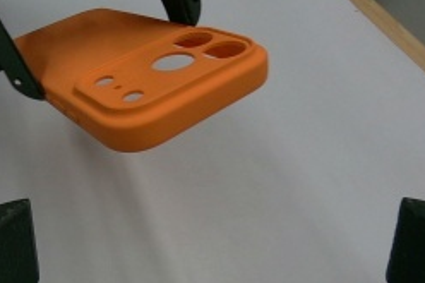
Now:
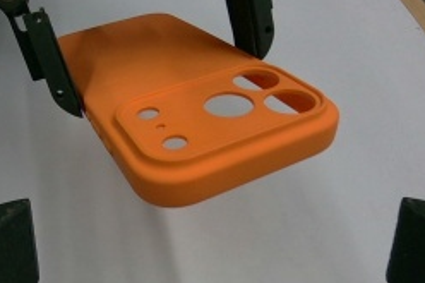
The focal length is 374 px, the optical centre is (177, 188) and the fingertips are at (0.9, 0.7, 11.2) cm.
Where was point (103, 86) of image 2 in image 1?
[58, 70]
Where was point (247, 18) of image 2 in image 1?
out of view
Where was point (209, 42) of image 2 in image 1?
[146, 21]
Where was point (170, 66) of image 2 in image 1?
[115, 44]
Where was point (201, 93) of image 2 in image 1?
[147, 57]
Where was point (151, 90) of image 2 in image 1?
[103, 63]
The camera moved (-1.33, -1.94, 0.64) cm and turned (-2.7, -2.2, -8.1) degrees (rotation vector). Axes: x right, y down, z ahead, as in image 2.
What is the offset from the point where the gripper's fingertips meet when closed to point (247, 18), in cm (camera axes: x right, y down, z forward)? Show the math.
Match in image 1: out of view, so can't triangulate
Depth ≈ 15.8 cm
Right of the camera = (x - centre x) * depth / focal length = (247 - 177) * 15.8 / 374 = 3.0 cm
Down from the camera = (y - centre y) * depth / focal length = (18 - 188) * 15.8 / 374 = -7.2 cm
From the fingertips = (right, down, depth) - fingertips = (3.0, -7.2, 15.8) - (0.9, 0.7, 11.2) = (2.1, -7.9, 4.6) cm
Would closing now pinch that exact spot? no
